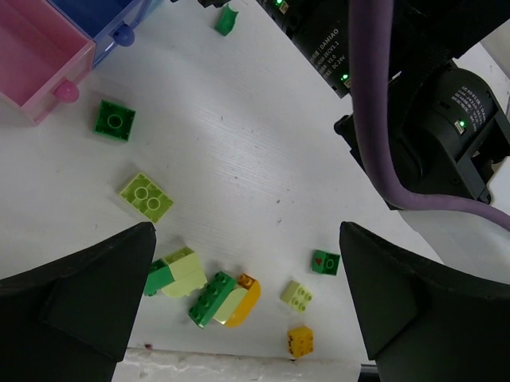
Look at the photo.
To push the thin dark green lego at (115, 118) toward the gripper, which side of it should your hand go on, right or left, as seen from the camera?
left
Fill the blank with right or left so the sentence is incorrect for the camera view: 'The gripper is not to the ___ of the thin dark green lego at (115, 118).'
right
